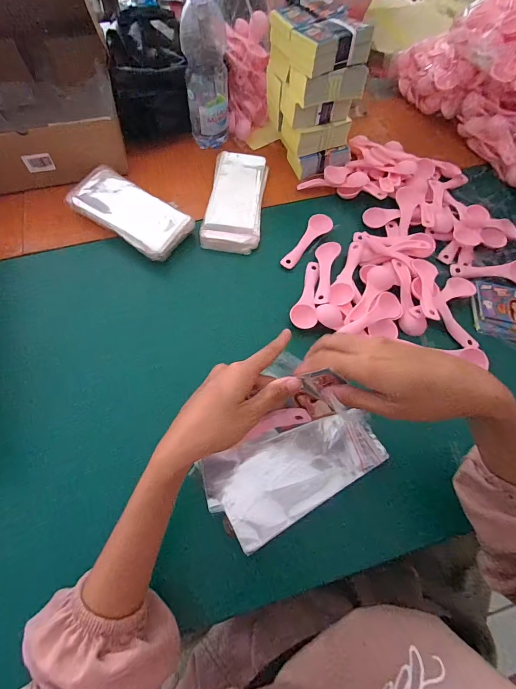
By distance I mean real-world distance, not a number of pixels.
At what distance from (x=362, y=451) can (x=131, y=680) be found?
27.3 cm

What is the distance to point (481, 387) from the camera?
0.249 meters

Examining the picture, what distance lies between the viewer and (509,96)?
21.05 inches

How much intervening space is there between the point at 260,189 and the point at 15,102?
484 millimetres

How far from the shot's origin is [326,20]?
0.417 metres

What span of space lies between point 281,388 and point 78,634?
0.730ft

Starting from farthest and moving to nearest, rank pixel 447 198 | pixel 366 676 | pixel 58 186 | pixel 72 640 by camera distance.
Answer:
pixel 447 198 → pixel 58 186 → pixel 366 676 → pixel 72 640

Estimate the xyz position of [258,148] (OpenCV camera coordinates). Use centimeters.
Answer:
(-0.2, -36.1, 57.4)

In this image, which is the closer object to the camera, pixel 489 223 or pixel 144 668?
pixel 144 668

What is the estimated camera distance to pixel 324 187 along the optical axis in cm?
54.4

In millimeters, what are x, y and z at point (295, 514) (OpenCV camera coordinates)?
(35, 168, 371)

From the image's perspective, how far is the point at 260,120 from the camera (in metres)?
0.580

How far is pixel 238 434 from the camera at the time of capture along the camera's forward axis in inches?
10.76

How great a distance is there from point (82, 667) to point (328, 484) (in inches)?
9.77

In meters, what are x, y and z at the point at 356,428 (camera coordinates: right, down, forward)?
(0.109, 0.090, 0.408)

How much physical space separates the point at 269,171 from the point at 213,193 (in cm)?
11.5

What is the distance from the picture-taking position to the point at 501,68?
497 millimetres

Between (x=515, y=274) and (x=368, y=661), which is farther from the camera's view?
(x=515, y=274)

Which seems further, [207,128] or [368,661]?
[207,128]

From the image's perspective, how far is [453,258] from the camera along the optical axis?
1.685 ft

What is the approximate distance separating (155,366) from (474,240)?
50.3 cm

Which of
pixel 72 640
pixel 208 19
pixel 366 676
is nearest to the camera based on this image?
pixel 72 640

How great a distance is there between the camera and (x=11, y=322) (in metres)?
0.422
